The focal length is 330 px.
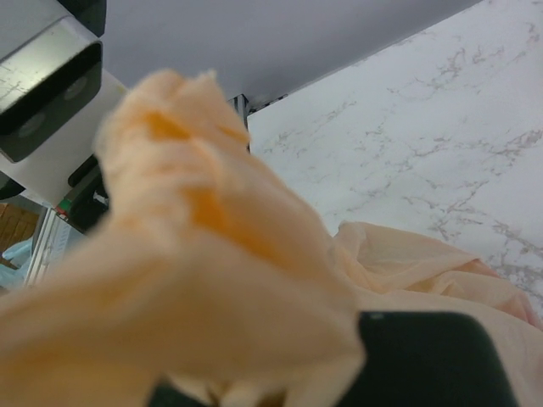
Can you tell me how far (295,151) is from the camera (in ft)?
1.766

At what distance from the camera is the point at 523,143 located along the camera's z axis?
1.230 feet

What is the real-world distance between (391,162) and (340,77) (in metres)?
0.208

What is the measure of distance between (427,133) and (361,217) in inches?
5.69

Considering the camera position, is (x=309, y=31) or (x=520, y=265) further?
(x=309, y=31)

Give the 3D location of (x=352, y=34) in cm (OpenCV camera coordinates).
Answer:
(15.0, -31.0, 60.0)

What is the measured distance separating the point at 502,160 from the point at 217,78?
50.2 cm

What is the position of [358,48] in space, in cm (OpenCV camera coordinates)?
(16.7, -29.4, 62.2)

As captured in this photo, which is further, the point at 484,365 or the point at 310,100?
the point at 310,100

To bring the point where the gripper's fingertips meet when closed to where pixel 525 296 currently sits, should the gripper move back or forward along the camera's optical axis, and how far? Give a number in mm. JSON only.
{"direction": "forward", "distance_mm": 157}

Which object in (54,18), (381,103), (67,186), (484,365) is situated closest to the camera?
(484,365)

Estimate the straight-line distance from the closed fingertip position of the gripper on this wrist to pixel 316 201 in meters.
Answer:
0.333

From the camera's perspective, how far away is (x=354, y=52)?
2.060ft

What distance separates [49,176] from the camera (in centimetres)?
12.5

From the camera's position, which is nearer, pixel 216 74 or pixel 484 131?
pixel 484 131

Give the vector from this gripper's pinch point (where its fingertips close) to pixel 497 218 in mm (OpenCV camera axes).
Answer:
(246, -6, 203)

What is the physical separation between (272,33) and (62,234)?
0.629 m

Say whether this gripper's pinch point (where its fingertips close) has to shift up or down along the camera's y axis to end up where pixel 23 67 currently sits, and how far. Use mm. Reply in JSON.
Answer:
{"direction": "up", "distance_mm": 56}

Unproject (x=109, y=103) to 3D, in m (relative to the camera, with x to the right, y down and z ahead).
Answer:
(-0.066, -0.042, 0.135)

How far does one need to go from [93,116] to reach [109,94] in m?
0.012

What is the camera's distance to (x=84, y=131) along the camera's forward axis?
0.130 m

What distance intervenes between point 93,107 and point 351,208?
36.3 cm

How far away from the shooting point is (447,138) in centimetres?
42.3

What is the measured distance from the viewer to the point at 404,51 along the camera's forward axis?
20.76 inches

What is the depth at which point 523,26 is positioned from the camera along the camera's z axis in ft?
1.459

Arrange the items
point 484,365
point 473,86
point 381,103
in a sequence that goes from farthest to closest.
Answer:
point 381,103, point 473,86, point 484,365

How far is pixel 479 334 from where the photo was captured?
0.032 metres
